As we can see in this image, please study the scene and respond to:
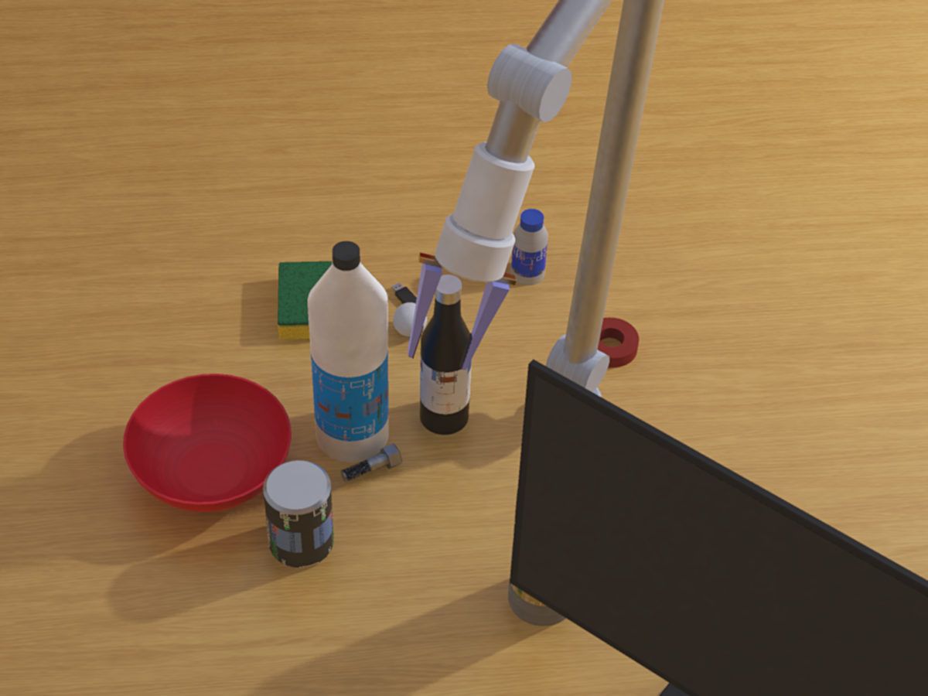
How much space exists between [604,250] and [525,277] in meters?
0.356

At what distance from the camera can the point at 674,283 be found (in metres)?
2.213

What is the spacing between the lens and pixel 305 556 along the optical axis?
73.97 inches

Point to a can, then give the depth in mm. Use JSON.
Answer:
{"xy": [298, 513], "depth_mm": 1819}

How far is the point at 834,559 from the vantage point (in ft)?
4.569

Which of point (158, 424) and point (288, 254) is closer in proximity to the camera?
point (158, 424)

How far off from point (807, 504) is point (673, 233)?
0.467 meters

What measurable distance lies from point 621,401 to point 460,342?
259 millimetres

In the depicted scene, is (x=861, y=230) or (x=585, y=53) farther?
(x=585, y=53)

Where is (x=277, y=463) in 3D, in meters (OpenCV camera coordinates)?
(-0.217, 0.134, 1.957)

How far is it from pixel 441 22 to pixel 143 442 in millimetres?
916

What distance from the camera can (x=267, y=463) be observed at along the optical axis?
1976mm

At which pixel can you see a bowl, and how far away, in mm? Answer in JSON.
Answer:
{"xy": [206, 441], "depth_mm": 2010}

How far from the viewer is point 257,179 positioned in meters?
2.323

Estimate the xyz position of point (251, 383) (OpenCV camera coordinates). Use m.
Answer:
(-0.251, 0.042, 1.995)

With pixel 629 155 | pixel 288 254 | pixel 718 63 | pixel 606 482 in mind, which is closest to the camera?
pixel 606 482

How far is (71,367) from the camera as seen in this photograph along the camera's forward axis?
2087mm

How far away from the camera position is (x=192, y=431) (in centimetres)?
201.3

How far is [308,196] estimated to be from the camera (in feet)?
7.558
